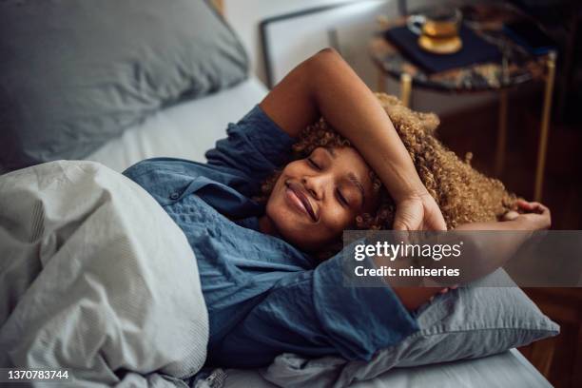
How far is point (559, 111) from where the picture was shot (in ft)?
5.72

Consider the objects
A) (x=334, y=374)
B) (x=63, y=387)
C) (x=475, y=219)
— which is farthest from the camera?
(x=475, y=219)

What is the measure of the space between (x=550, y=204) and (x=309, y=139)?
1.05m

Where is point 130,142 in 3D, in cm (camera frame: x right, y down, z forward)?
(-36, -12, 122)

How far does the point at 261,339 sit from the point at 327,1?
1.33 metres

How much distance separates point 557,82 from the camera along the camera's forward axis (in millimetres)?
1808

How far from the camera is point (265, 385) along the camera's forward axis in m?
0.78

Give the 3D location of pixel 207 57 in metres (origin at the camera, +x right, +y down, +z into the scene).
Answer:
(-0.20, -0.32, 1.30)

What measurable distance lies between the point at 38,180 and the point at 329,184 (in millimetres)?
428

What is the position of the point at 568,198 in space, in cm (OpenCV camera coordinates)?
(87, 1, 172)

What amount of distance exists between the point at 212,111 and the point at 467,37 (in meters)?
0.75

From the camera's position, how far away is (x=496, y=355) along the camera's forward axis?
84 centimetres

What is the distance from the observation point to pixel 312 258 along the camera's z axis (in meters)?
0.92

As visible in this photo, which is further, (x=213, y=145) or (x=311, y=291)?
(x=213, y=145)

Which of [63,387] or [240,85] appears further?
[240,85]

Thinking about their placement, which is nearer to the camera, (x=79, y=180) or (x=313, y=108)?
(x=79, y=180)

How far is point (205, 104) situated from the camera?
135cm

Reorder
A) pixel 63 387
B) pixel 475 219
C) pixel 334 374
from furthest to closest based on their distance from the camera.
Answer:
pixel 475 219
pixel 334 374
pixel 63 387

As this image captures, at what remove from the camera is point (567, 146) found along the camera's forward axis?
5.77 feet

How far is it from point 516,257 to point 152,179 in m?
0.65

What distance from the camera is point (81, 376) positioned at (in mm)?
659

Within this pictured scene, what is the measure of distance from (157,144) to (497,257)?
29.5 inches

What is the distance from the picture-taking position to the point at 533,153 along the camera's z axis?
1880 millimetres
